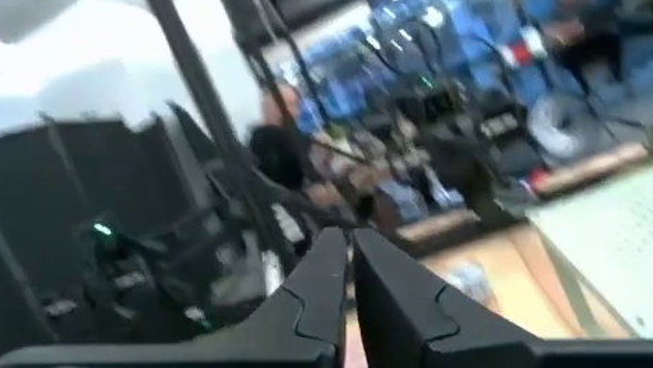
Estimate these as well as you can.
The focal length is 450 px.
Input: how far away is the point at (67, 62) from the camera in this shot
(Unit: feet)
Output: The depth of the point at (67, 62) is 11.5 ft.
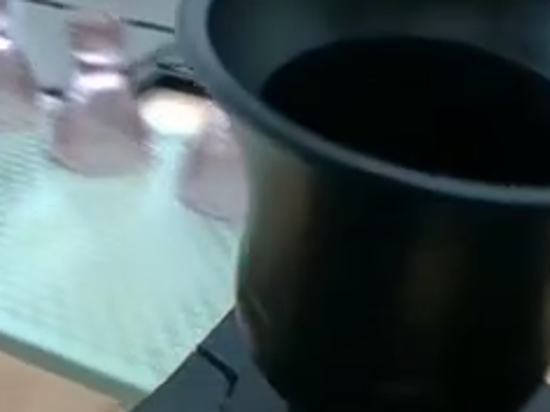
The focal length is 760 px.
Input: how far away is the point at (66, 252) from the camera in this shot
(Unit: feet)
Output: The depth of the point at (66, 252) is 1.3 ft.
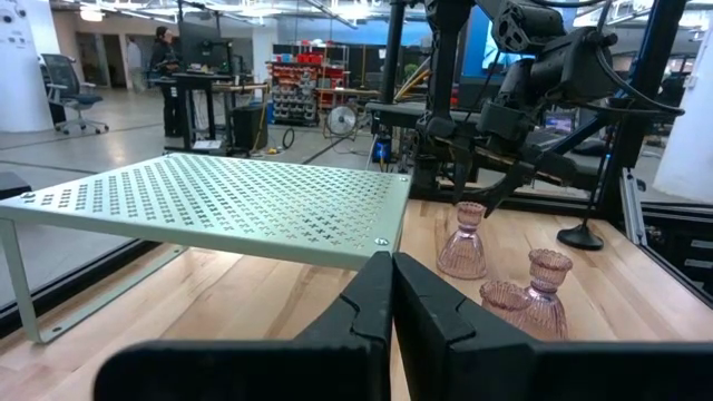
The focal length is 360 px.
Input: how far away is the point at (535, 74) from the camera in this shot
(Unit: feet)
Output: The depth of the point at (535, 74) is 1.4 ft.
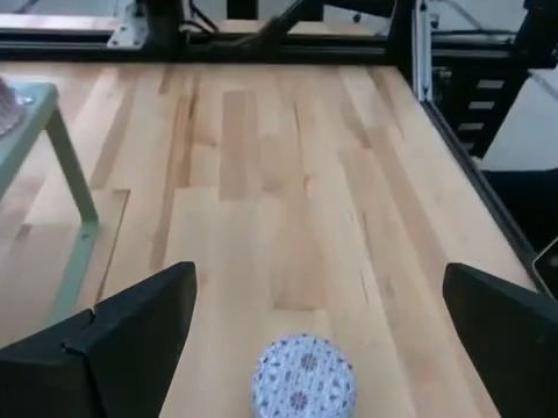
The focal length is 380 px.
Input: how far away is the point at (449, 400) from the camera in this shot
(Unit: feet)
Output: The depth of the point at (449, 400) is 0.9 ft.
